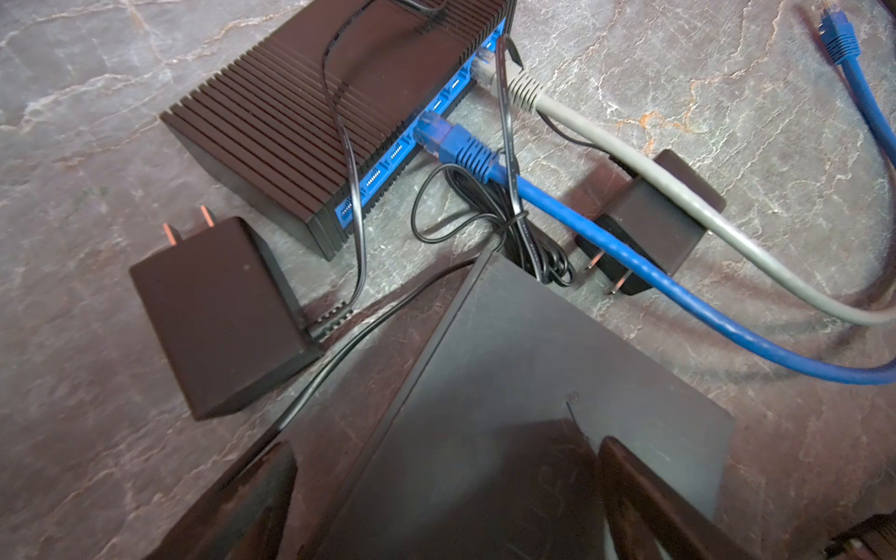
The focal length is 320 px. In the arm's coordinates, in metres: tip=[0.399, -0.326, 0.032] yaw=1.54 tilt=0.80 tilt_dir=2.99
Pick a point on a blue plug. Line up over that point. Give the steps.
Blue plug: pixel (437, 138)
Going straight down, the gripper lands at: (441, 460)
Error right in the picture ≈ -0.002 m
Error up in the picture ≈ 0.108 m
Picture right, in the arm's axes = (cos(yaw), sin(yaw)) = (cos(1.54), sin(1.54)) = (0.031, 1.000)
Picture up, in the arm's axes = (-sin(yaw), cos(yaw)) = (-1.000, 0.031)
Move = error right * picture right + error up * picture up = -0.002 * (0.031, 1.000) + 0.108 * (-1.000, 0.031) = (-0.108, 0.001) m
Goal = tip + move = (0.399, -0.326) + (-0.108, 0.001) = (0.291, -0.325) m
Length of the move = sqrt((-0.108)^2 + 0.001^2) = 0.108 m
Already lined up (within 0.02 m)? 0.108 >= 0.02, so no
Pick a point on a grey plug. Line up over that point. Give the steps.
Grey plug: pixel (514, 82)
Going straight down, the gripper lands at: (441, 460)
Error right in the picture ≈ 0.032 m
Error up in the picture ≈ 0.140 m
Picture right, in the arm's axes = (cos(yaw), sin(yaw)) = (cos(1.54), sin(1.54)) = (0.031, 1.000)
Picture up, in the arm's axes = (-sin(yaw), cos(yaw)) = (-1.000, 0.031)
Move = error right * picture right + error up * picture up = 0.032 * (0.031, 1.000) + 0.140 * (-1.000, 0.031) = (-0.139, 0.036) m
Goal = tip + move = (0.399, -0.326) + (-0.139, 0.036) = (0.260, -0.290) m
Length of the move = sqrt((-0.139)^2 + 0.036^2) = 0.144 m
Already lined up (within 0.02 m)? 0.144 >= 0.02, so no
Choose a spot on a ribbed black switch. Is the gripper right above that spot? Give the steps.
Ribbed black switch: pixel (300, 111)
Going straight down, the gripper lands at: (441, 460)
Error right in the picture ≈ -0.052 m
Error up in the picture ≈ 0.106 m
Picture right, in the arm's axes = (cos(yaw), sin(yaw)) = (cos(1.54), sin(1.54)) = (0.031, 1.000)
Picture up, in the arm's axes = (-sin(yaw), cos(yaw)) = (-1.000, 0.031)
Move = error right * picture right + error up * picture up = -0.052 * (0.031, 1.000) + 0.106 * (-1.000, 0.031) = (-0.108, -0.049) m
Goal = tip + move = (0.399, -0.326) + (-0.108, -0.049) = (0.291, -0.375) m
Length of the move = sqrt((-0.108)^2 + (-0.049)^2) = 0.119 m
Lined up (within 0.02 m)? 0.119 >= 0.02, so no
